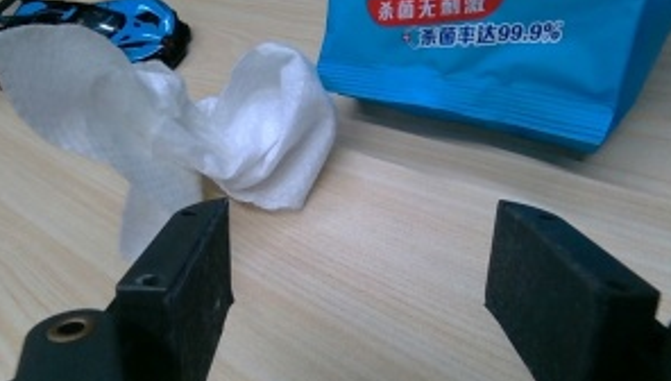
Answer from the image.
Pixel (604, 227) has a depth from the camera of 0.160 meters.
The distance from the camera to pixel (656, 148) is 0.177 meters.
The Euclidean distance from pixel (631, 225) to pixel (656, 148) measures 0.037 meters.
Of pixel (370, 232) and pixel (561, 370), the more remote from the camera is pixel (370, 232).
The Euclidean distance from pixel (338, 241) to pixel (150, 307) measures 0.113 meters.
The z-distance from the camera to pixel (150, 307) is 0.066 meters.
Measured from the camera, pixel (631, 225) is 0.159 meters away.
The segment joining pixel (370, 232) and pixel (604, 227) has a length of 0.075 meters.
